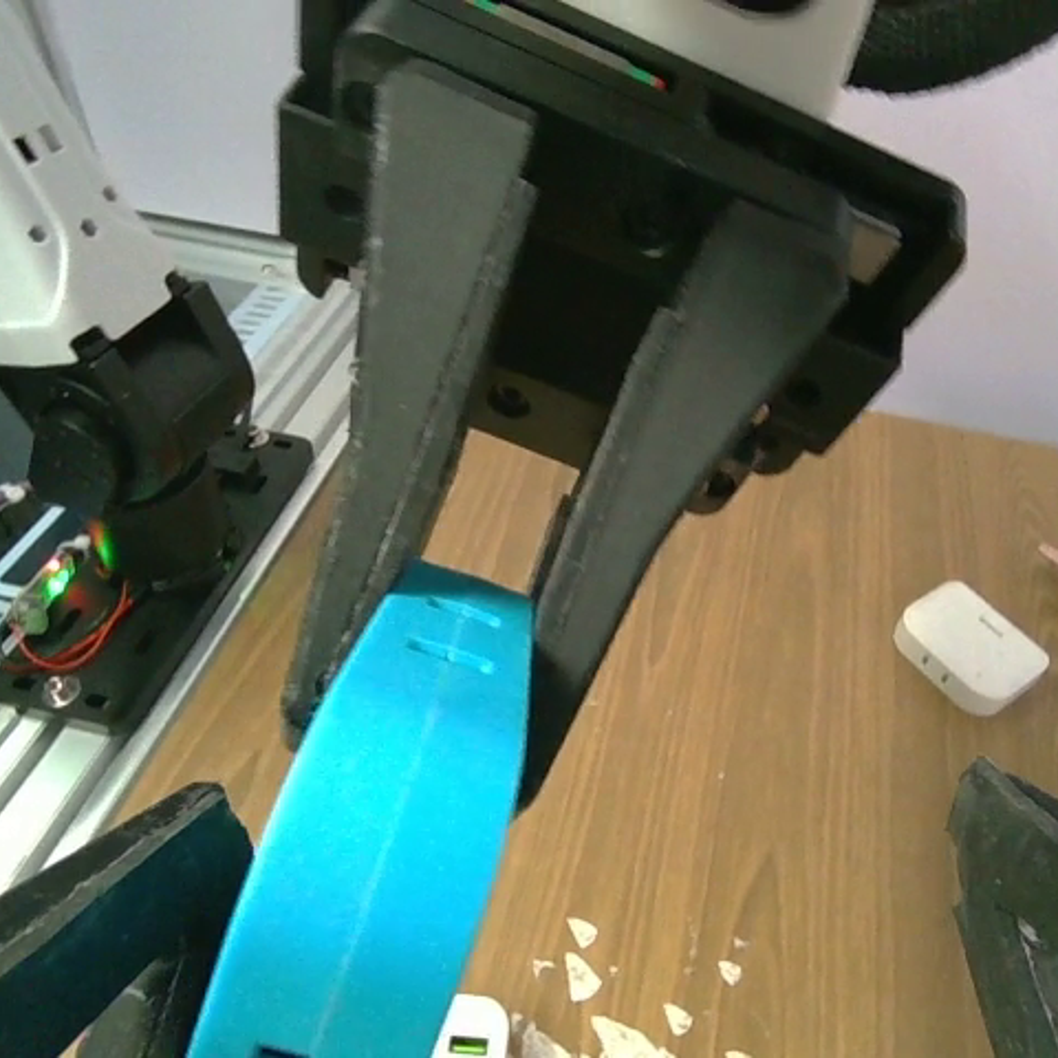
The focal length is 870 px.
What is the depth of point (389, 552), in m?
0.091
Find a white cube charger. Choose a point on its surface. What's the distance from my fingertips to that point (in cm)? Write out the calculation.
Where the fingertips would meet: at (605, 828), depth ≈ 9.6 cm
White cube charger: at (966, 649), depth ≈ 42.8 cm
Forward = object depth − fingertip depth = 42.8 − 9.6 = 33.2 cm
Right of the fingertips ≈ 18.2 cm
Down from the fingertips ≈ 2.5 cm
Distance = √(forward² + right² + down²) = √(33.2² + 18.2² + 2.5²) = 37.9 cm
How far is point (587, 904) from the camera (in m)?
0.342
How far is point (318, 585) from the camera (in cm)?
9.1
